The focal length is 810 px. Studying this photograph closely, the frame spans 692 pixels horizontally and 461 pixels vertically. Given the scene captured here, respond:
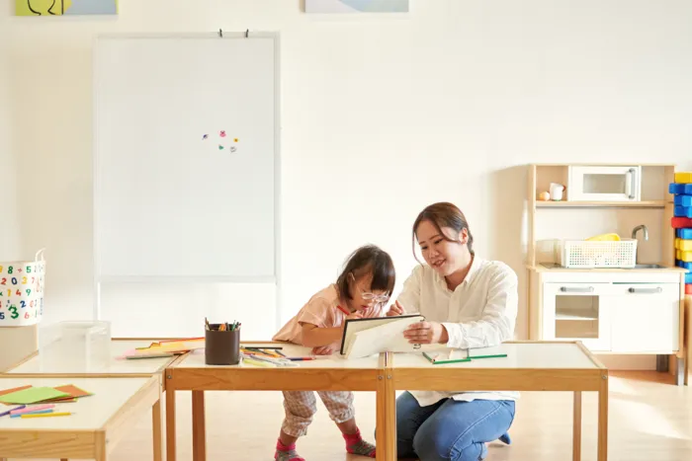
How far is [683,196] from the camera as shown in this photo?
4336mm

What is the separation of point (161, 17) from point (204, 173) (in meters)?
1.00

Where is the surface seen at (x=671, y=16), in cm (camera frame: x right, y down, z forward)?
(184, -121, 459)

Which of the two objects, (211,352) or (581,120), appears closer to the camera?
(211,352)

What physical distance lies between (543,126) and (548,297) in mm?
994

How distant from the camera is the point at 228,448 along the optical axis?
3.25m

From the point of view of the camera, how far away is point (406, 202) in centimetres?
467

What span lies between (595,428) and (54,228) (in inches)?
123

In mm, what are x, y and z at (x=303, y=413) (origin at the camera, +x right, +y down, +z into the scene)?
(-153, 666, 2959)

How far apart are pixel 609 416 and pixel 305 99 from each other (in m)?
2.33

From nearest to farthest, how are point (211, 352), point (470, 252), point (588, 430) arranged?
1. point (211, 352)
2. point (470, 252)
3. point (588, 430)

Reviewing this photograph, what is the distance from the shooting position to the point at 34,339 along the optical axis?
3.86 meters

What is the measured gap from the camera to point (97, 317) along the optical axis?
4.37 m

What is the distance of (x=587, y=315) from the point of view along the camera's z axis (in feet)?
14.3

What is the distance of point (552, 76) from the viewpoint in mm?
4617

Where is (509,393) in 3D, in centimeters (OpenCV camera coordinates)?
(58, 58, 287)

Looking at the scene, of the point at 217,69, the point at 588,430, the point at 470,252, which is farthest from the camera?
the point at 217,69

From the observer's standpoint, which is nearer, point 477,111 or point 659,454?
point 659,454

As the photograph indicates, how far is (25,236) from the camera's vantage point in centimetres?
469

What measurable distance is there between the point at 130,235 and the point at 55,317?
829 mm

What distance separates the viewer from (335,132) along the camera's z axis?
15.2 feet

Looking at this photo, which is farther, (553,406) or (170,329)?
(170,329)

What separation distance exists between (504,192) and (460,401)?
2.11 m
